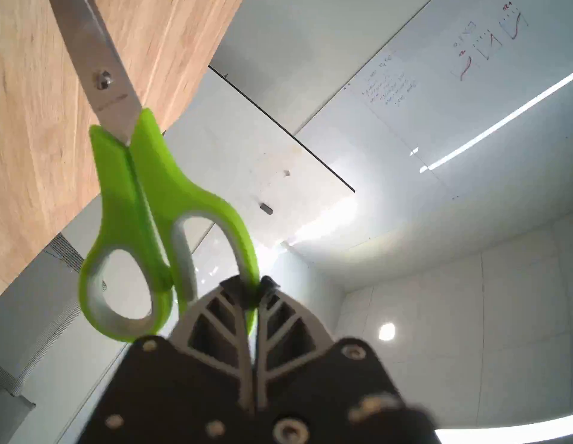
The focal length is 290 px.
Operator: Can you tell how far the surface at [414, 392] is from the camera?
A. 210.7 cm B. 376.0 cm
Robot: A
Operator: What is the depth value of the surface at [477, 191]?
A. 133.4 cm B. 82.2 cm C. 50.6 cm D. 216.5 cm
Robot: D
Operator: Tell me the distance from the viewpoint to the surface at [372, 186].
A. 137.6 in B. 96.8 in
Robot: B
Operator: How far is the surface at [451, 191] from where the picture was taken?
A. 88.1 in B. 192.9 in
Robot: A
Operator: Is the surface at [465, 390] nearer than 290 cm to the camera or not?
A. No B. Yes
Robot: B
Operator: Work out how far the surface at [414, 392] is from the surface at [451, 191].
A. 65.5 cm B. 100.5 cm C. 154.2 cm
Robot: C
